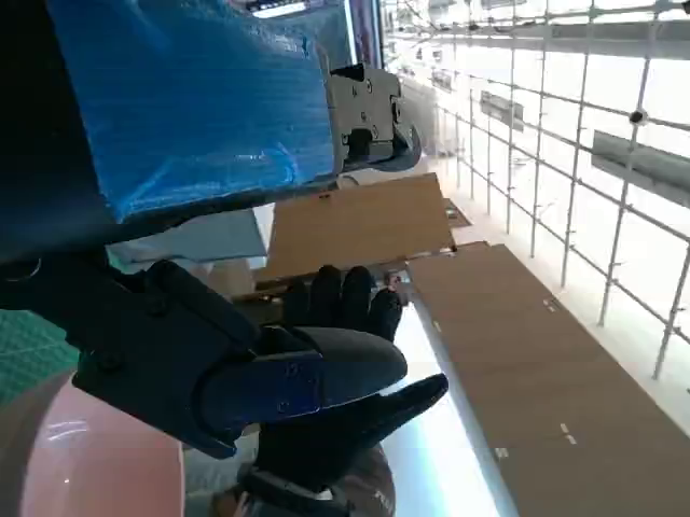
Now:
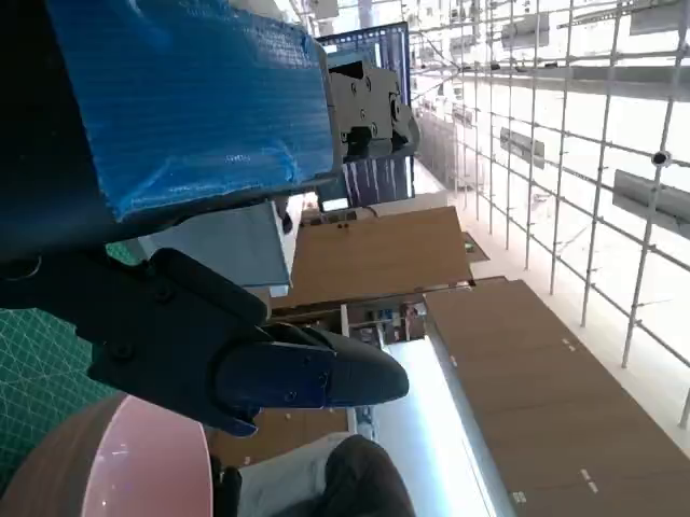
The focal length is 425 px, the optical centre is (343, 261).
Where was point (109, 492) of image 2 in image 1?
[71, 471]
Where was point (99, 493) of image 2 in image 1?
[62, 471]
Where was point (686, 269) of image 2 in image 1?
[660, 227]
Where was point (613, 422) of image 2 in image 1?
[591, 378]
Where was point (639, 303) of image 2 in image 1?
[616, 262]
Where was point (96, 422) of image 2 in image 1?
[41, 401]
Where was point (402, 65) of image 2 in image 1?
[374, 23]
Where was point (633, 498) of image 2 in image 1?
[608, 446]
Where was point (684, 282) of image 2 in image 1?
[658, 240]
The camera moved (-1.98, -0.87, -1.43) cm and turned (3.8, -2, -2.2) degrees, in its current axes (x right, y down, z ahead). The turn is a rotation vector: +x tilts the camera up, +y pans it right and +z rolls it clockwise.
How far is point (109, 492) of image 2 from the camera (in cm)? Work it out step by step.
Match in image 1: (71, 471)
Lens distortion: small
Without the rotation = (71, 471) rotated by (-3.8, 2, 2.2) degrees = (74, 491)
Disparity in x = 74 - 109 = -35 px
Pixels from centre = 74 - 343 = -269 px
Depth = (focal length × move right - pixels from centre × move ahead) / disparity = (425 × (-1.98) - (-269) × (-1.43)) / (-35) = (-841.5 - 384.67) / (-35) = -1226.17 / (-35) = 35.0 cm
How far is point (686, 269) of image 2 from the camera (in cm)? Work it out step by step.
Match in image 1: (660, 227)
Lens distortion: small
Without the rotation = (660, 227) rotated by (-3.8, 2, 2.2) degrees = (684, 267)
Disparity in x = 684 - 686 = -2 px, too small to triangulate
Depth ≈ 257.0 cm
